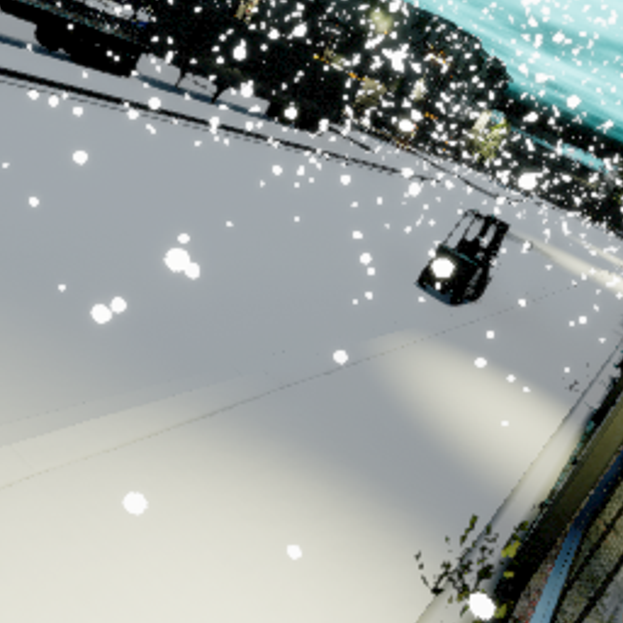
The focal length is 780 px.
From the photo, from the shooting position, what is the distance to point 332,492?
7.83m

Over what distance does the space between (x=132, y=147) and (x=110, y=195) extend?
189 inches

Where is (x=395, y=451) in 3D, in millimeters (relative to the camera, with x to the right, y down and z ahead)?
(880, 1515, 9471)

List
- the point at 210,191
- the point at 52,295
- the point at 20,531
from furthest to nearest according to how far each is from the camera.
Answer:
the point at 210,191
the point at 52,295
the point at 20,531

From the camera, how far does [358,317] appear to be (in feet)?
48.2

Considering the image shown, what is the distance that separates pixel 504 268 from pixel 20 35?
2000 cm

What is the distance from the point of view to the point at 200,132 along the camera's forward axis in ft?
81.5

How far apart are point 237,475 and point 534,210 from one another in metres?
78.6

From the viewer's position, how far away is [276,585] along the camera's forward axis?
6.16 meters

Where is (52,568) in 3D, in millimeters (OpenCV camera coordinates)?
(-1653, 1576, 5017)

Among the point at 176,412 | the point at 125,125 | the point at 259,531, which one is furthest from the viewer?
the point at 125,125

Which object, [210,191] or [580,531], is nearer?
[580,531]

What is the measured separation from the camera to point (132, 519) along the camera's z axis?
5868 mm

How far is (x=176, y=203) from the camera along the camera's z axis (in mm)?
15413

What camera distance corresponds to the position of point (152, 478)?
6.42 meters

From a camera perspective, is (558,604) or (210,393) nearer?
(558,604)

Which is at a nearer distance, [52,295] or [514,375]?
[52,295]

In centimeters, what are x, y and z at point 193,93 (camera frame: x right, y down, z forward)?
(-566, -1037, 3538)

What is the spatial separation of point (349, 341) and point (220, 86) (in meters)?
23.4

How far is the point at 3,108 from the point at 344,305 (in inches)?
320

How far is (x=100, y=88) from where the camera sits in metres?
21.5

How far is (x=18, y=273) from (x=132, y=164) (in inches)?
317

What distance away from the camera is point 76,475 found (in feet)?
19.4
